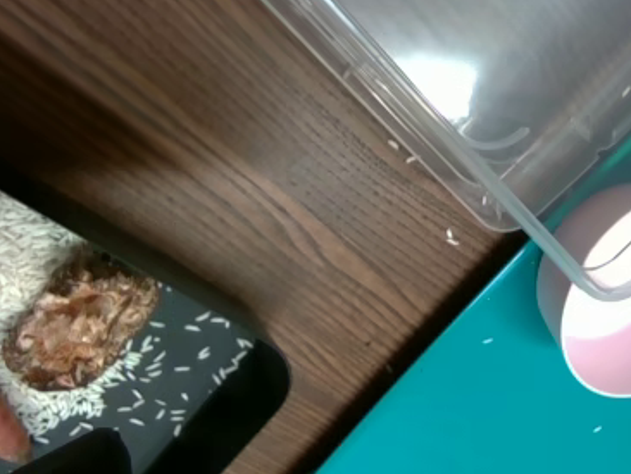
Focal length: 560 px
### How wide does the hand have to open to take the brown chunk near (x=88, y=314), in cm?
Approx. 3.6 cm

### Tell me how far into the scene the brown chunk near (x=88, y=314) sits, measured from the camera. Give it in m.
Approx. 0.218 m

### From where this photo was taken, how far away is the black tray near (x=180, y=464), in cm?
Approx. 27.5 cm

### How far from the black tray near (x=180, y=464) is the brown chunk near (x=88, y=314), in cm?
Approx. 9.9 cm

